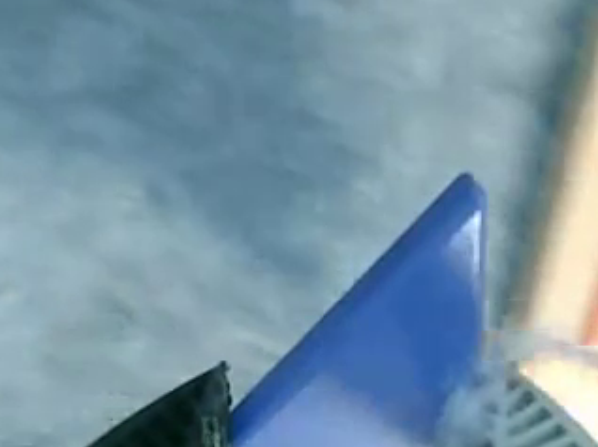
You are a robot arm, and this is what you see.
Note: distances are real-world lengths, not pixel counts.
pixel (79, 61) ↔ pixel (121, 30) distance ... 0.9 cm
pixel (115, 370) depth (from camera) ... 16.7 cm
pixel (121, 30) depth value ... 14.4 cm
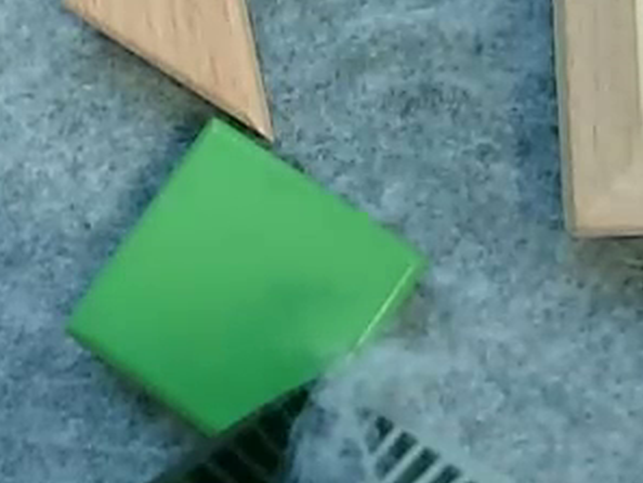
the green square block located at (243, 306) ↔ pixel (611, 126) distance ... 5.4 cm
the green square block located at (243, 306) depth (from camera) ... 12.9 cm
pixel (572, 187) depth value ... 12.6 cm
